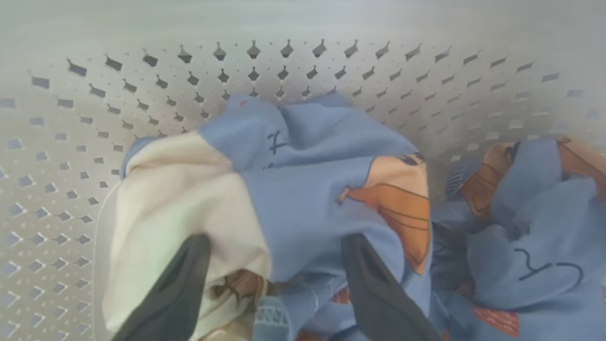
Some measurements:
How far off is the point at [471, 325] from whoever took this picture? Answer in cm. 17.0 centimeters
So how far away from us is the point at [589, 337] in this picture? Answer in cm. 13.6 centimeters
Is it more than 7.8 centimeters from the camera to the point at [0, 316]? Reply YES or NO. YES
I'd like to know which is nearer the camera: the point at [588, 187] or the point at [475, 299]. the point at [588, 187]
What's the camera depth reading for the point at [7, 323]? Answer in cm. 16.3 centimeters
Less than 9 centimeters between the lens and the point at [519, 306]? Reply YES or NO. NO
